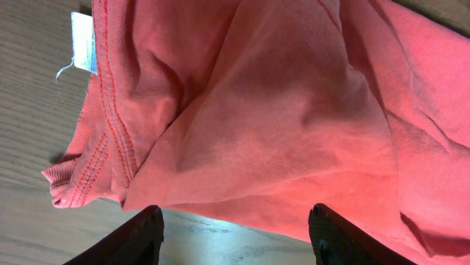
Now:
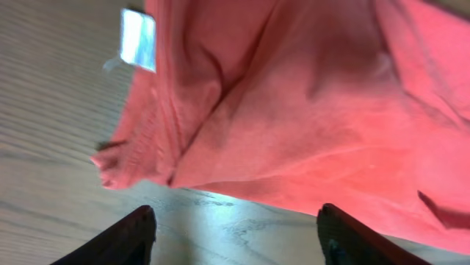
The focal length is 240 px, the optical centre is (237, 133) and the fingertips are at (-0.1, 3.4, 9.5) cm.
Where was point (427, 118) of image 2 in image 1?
[411, 140]
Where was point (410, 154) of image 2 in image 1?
[391, 179]
